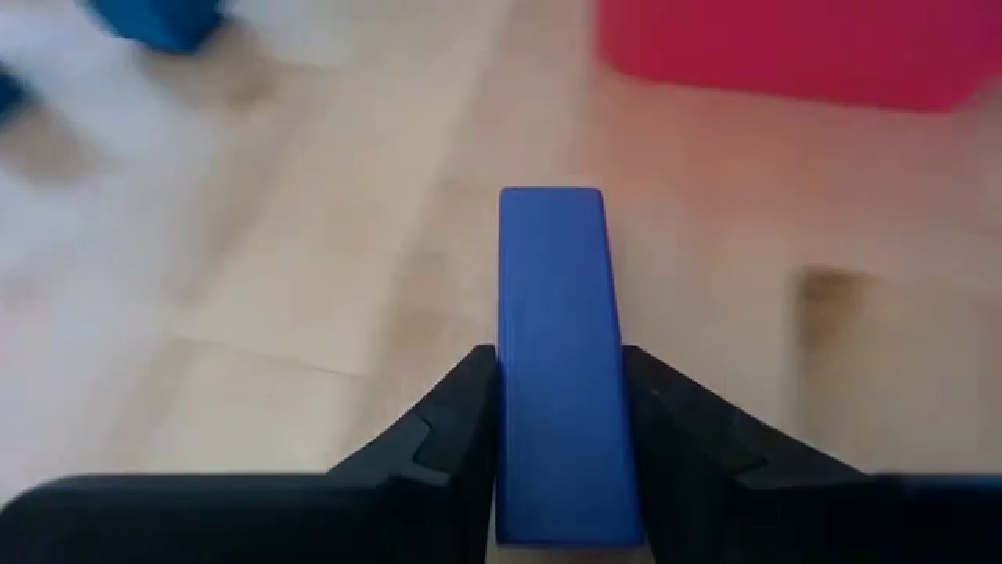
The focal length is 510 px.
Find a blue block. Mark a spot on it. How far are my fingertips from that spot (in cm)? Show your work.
Where the fingertips would meet: pixel (552, 376), depth ≈ 11.0 cm
Blue block: pixel (569, 506), depth ≈ 8.3 cm
Ahead = object depth - fingertip depth = 8.3 - 11.0 = -2.7 cm
Right of the fingertips ≈ 0.0 cm
Down from the fingertips ≈ 1.7 cm
Straight-line distance = √(ahead² + right² + down²) = √((-2.7)² + 0.0² + 1.7²) = 3.2 cm
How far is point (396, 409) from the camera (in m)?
0.113
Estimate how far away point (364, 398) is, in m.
0.115
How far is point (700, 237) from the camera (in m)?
0.129
